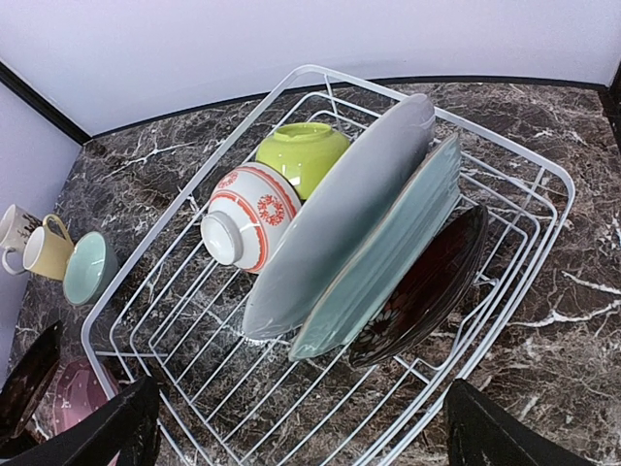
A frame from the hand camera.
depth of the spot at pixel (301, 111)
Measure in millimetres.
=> 479 millimetres
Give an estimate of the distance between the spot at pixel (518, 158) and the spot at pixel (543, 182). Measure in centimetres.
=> 4 centimetres
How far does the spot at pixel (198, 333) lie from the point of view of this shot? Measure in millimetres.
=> 388 millimetres
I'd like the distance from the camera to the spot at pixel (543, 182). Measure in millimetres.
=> 307 millimetres
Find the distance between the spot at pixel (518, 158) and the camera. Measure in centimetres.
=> 33 centimetres
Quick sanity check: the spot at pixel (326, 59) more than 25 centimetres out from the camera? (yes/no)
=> yes
